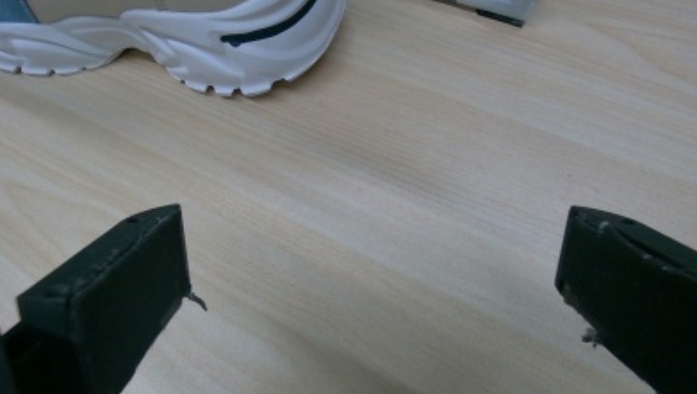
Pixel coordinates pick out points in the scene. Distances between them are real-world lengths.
Measured point to point, the point at (x=346, y=366) and the point at (x=270, y=73) are 12.0 centimetres apart.
For the point at (x=346, y=366) versus the point at (x=416, y=68), closer to the camera is the point at (x=346, y=366).
Along the camera's viewing axis, the point at (x=270, y=73) is 16.5 centimetres out.
